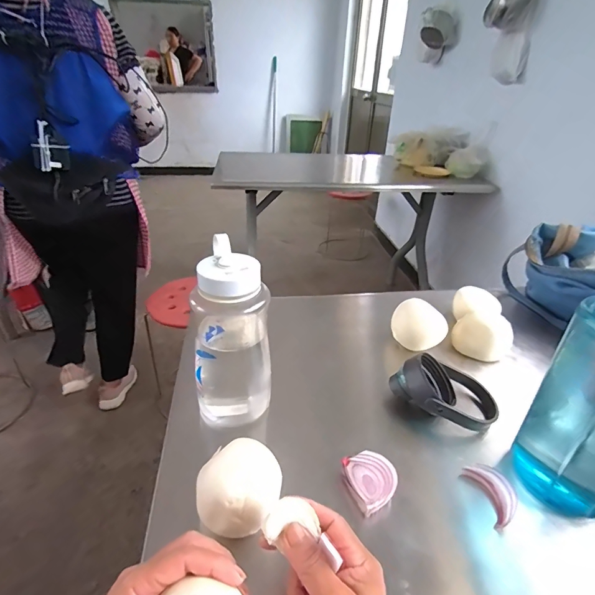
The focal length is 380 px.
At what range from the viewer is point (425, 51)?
1.924m

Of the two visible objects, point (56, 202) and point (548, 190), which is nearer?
point (56, 202)

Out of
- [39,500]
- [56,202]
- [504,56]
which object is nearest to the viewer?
[56,202]

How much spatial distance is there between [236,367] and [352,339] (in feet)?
1.195

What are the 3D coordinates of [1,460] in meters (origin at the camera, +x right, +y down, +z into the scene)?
(-0.944, 0.519, 1.211)

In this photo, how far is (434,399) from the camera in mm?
461

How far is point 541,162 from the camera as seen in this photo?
6.063 ft

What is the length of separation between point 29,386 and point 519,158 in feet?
8.109

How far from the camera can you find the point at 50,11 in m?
0.908

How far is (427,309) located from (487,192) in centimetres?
127.9

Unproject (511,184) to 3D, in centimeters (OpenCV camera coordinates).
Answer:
(111.1, -58.7, 197.2)

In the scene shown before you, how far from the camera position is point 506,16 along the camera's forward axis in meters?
1.338

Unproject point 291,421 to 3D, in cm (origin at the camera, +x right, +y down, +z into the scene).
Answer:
(-1.2, 24.2, 74.3)

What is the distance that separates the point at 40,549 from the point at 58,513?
3.91 inches

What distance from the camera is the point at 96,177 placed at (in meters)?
1.032

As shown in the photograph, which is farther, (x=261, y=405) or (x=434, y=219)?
(x=434, y=219)

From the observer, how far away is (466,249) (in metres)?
1.906

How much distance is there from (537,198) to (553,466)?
6.204ft

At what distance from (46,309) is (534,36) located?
2581 mm

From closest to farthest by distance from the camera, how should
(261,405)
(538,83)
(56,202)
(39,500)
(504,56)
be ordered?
1. (261,405)
2. (56,202)
3. (39,500)
4. (504,56)
5. (538,83)

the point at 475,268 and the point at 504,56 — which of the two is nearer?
the point at 504,56

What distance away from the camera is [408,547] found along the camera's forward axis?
14.59 inches

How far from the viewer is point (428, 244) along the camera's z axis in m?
1.956
